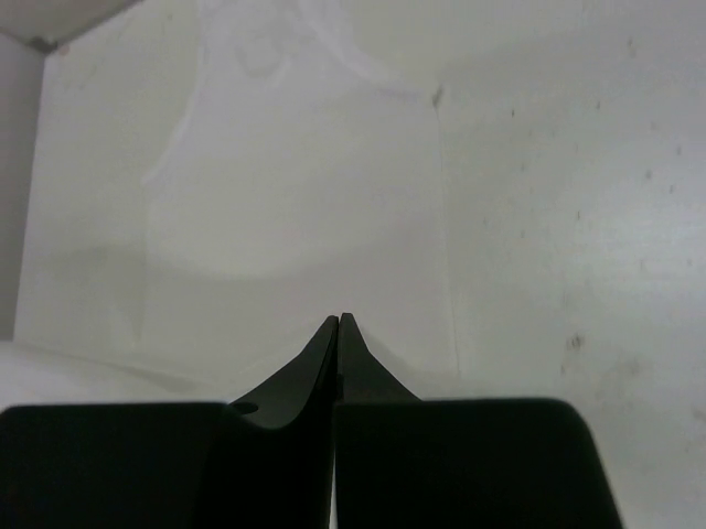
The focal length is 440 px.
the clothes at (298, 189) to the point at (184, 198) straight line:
0.15m.
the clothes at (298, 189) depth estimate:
0.38m.
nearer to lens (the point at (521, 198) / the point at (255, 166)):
The point at (521, 198).
